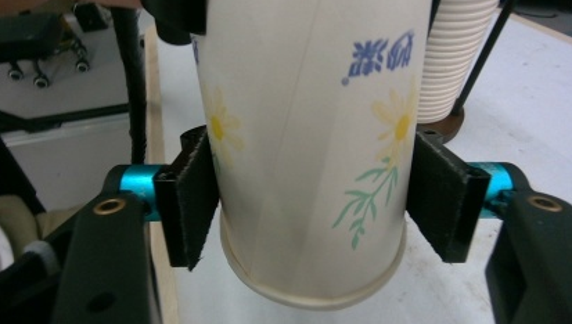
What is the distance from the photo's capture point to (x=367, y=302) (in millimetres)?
170

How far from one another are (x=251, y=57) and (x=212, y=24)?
0.012m

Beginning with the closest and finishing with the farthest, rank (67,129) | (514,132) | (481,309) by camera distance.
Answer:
(481,309)
(514,132)
(67,129)

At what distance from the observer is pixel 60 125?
57.52 inches

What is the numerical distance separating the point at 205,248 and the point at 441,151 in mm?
159

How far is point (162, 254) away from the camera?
19.4cm

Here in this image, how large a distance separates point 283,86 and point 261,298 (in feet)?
0.476

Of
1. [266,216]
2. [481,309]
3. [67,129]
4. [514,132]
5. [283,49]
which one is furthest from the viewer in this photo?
[67,129]

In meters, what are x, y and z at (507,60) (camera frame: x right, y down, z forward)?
(0.267, -0.123, 0.362)

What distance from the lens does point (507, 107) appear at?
0.967 feet

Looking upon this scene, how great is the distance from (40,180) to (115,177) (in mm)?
1483

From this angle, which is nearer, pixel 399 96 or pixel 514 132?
pixel 399 96

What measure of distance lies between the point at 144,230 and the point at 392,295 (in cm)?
15.6

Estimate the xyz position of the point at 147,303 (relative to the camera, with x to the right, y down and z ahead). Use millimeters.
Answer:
(-22, 22, 47)

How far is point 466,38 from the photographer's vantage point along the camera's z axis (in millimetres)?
209

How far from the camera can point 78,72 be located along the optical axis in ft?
5.994

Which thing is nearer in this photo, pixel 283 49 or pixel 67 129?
pixel 283 49

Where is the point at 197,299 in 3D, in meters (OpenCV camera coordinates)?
(-0.051, 0.080, 0.174)

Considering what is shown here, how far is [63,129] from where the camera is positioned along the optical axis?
56.66 inches

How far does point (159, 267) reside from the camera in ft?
0.615

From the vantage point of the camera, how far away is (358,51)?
6.0cm

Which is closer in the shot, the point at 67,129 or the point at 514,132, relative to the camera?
the point at 514,132

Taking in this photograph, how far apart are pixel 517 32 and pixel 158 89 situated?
1.568 ft
